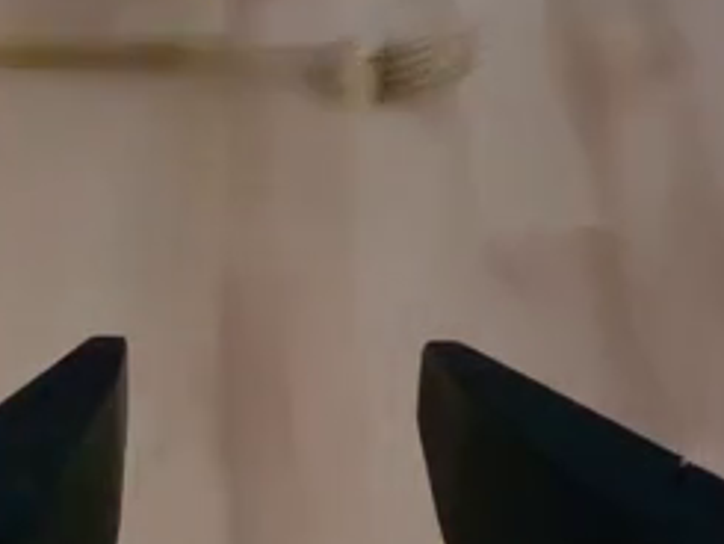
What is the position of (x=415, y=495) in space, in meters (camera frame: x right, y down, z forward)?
(0.015, 0.066, 0.295)

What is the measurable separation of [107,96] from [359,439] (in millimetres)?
158

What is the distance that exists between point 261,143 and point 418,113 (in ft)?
0.20

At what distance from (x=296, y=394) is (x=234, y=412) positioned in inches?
0.81

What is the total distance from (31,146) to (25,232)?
0.04 m

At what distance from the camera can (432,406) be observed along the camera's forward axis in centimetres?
10.5

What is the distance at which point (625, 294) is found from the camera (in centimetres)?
34.5

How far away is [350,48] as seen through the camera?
1.253 feet

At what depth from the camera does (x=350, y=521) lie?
28.7 cm

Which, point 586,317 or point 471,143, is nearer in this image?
point 586,317

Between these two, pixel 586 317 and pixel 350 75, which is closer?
pixel 586 317

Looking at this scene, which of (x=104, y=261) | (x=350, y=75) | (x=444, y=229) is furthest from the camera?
(x=350, y=75)

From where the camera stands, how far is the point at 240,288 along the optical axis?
319 mm

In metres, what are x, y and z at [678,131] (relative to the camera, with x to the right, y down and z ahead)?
(0.119, -0.054, 0.389)

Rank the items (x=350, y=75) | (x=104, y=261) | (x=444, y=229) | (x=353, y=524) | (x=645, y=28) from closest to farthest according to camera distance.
(x=353, y=524)
(x=104, y=261)
(x=444, y=229)
(x=350, y=75)
(x=645, y=28)

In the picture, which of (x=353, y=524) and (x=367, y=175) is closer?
(x=353, y=524)

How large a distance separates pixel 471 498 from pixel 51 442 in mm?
41

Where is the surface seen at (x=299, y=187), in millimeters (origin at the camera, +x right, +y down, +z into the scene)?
(-23, -30, 344)

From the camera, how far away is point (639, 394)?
327 millimetres

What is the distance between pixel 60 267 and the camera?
0.31m

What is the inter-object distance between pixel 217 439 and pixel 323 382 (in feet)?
0.13

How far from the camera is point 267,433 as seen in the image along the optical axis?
0.970 ft

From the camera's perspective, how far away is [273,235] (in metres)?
0.33
